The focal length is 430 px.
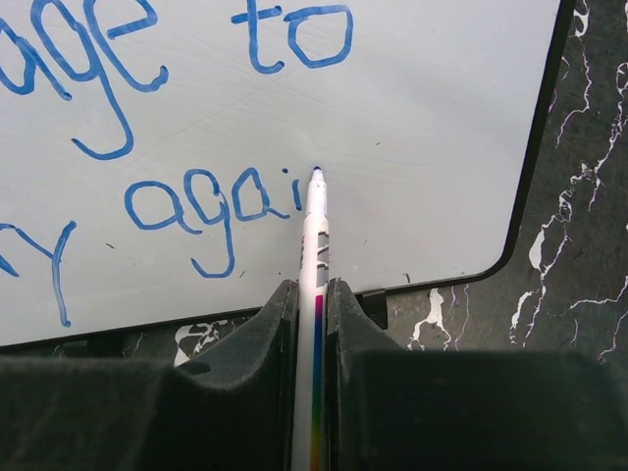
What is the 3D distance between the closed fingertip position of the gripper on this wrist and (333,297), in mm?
24

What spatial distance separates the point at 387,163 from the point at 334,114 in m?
0.032

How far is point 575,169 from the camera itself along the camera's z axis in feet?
0.928

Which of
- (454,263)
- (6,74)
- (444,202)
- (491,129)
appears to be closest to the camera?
(6,74)

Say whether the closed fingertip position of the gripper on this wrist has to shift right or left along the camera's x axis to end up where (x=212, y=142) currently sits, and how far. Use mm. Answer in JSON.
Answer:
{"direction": "left", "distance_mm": 39}

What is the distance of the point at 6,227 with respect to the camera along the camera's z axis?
0.617 feet

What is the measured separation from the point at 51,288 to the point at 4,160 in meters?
0.074

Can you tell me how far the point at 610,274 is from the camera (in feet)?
0.875

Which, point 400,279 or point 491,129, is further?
point 400,279

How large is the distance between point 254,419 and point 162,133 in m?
0.127

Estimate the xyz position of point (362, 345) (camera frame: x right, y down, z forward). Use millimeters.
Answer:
(10, 23, 87)

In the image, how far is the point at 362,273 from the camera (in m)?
0.221

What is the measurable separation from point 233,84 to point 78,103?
0.054 m

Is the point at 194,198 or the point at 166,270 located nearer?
the point at 194,198

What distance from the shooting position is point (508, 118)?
0.546 ft

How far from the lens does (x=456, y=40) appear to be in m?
0.144

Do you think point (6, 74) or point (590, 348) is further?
point (590, 348)

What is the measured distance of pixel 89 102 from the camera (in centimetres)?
15.1

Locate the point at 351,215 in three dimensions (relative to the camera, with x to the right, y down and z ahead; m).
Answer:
(0.018, -0.009, 0.195)

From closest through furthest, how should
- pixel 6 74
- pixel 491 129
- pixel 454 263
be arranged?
pixel 6 74
pixel 491 129
pixel 454 263

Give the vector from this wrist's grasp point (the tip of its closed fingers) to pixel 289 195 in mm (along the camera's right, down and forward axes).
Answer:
(-10, -36, 35)

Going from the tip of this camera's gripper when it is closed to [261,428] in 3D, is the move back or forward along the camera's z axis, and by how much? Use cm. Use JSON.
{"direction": "back", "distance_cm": 8.2}

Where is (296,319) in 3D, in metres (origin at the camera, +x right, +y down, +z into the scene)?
(-0.005, 0.024, 0.121)

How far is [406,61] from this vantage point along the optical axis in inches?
5.82

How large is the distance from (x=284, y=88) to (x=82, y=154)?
8.1cm

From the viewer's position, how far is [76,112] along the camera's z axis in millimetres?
153

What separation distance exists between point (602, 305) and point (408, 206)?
16.9 centimetres
